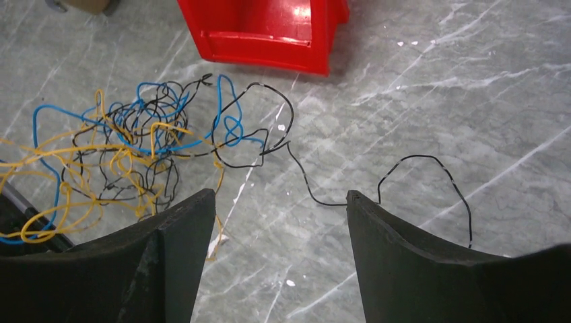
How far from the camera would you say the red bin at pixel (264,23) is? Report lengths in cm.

~27 cm.

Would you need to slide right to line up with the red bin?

Nope.

